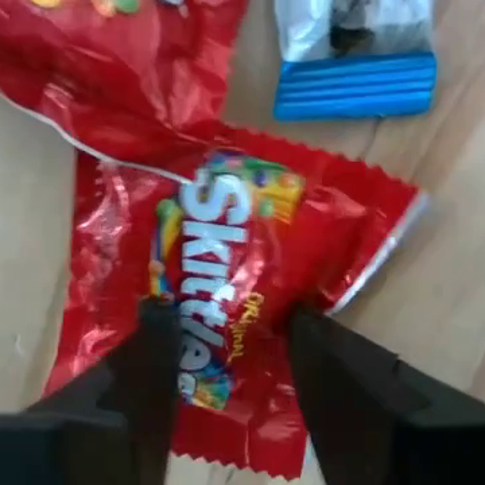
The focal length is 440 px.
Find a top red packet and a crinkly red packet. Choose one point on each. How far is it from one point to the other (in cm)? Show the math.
Top red packet: at (134, 54), depth: about 7.7 cm
Crinkly red packet: at (233, 231), depth: about 8.6 cm
Gap in the image plane: about 3.6 cm
Depth gap = 8.6 - 7.7 = 0.9 cm
Total distance = sqrt(gap in the image plane^2 + depth gap^2) = sqrt(3.6^2 + 0.9^2) = 3.7 cm
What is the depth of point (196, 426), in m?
0.099
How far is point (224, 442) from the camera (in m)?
0.100
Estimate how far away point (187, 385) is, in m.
0.097
